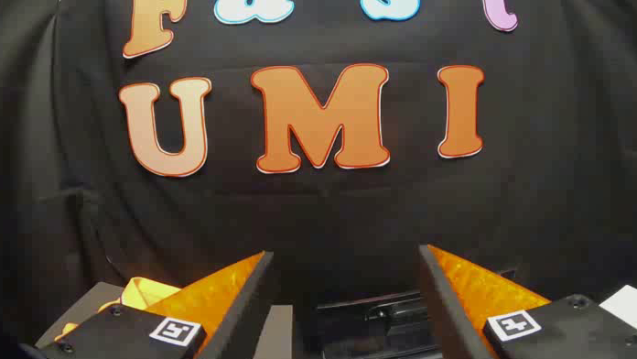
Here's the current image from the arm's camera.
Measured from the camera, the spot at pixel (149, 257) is 898 mm away.
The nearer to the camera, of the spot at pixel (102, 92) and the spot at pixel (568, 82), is the spot at pixel (102, 92).
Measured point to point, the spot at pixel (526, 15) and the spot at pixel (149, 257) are 1765 mm apart.
